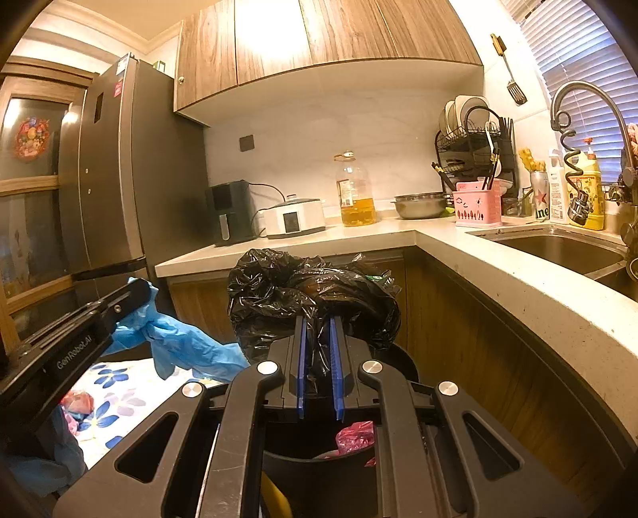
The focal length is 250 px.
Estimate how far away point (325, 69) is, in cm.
84.7
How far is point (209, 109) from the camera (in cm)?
101.5
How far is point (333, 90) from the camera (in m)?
1.079
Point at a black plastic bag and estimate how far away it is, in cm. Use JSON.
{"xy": [273, 286], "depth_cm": 13.5}
